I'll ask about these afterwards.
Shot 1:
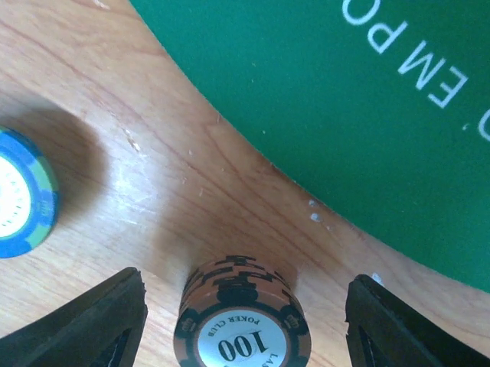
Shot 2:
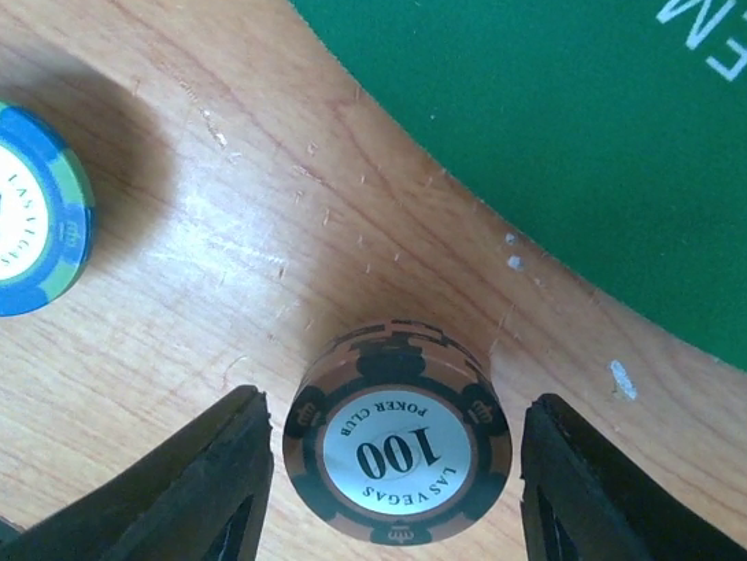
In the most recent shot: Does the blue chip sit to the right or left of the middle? left
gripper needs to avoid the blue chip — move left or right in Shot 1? right
